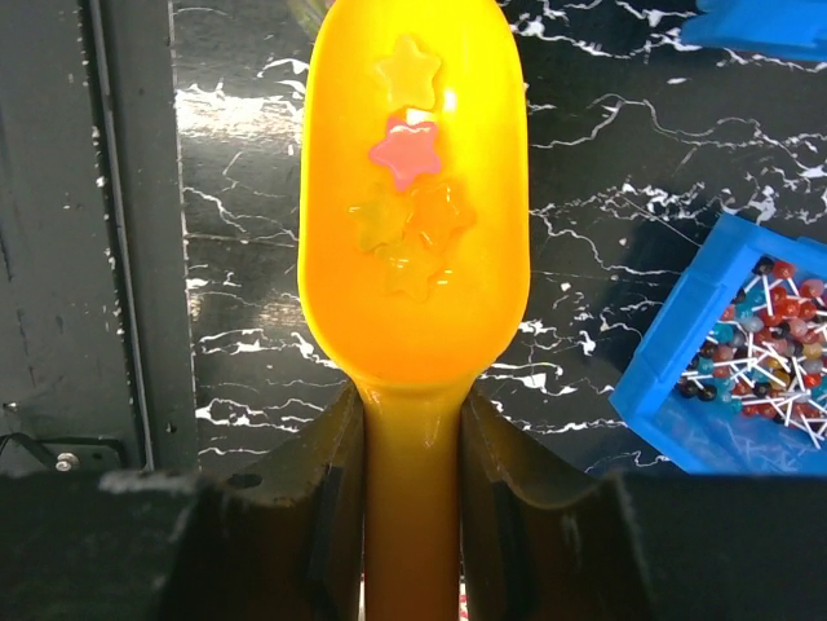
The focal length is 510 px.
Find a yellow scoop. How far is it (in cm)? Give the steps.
Position in the image: (415, 236)
Opposite edges: (304, 310), (522, 310)
Span in pixels = 522 - 304 = 218 px
Physical span ≈ 5.1 cm
Distance from the camera = focal length · physical span / span in pixels = 510 · 5.1 / 218 = 11.9 cm
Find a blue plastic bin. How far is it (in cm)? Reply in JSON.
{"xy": [711, 440], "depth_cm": 35.3}
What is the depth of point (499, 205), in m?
0.12
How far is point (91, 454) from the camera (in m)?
0.37
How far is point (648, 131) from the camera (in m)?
0.32
